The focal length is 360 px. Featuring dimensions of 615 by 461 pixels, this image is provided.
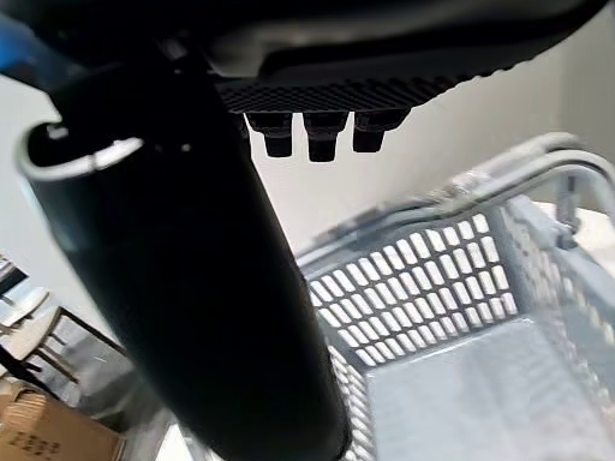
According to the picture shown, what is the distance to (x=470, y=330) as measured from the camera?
446 mm

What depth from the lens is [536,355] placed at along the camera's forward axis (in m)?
0.40

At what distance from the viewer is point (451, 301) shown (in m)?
0.42

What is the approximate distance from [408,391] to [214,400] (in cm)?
43.8

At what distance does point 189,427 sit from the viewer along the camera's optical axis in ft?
0.23

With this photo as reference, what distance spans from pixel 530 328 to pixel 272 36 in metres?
0.47

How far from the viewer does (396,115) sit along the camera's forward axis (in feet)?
0.32

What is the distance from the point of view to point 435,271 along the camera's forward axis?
15.71 inches

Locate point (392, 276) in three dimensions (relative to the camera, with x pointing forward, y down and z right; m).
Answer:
(0.396, 0.050, 0.092)

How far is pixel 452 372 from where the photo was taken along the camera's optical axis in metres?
0.43

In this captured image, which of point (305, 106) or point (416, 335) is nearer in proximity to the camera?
point (305, 106)

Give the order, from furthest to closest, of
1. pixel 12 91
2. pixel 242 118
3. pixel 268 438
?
1. pixel 12 91
2. pixel 242 118
3. pixel 268 438

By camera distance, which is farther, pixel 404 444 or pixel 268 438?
pixel 404 444

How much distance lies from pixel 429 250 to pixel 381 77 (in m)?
0.34

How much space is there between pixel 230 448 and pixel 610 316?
0.756ft

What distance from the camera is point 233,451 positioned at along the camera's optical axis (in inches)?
2.76

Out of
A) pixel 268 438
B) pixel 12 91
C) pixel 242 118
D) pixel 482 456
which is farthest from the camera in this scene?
pixel 12 91

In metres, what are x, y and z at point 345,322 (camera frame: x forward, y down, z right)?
(0.418, 0.105, 0.043)

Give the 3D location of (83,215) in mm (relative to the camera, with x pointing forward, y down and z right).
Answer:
(51, -2, -32)

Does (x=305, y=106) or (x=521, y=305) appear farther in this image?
(x=521, y=305)

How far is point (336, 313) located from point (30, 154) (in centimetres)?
38.0

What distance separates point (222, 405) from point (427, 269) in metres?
0.36

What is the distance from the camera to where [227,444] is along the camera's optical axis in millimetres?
69
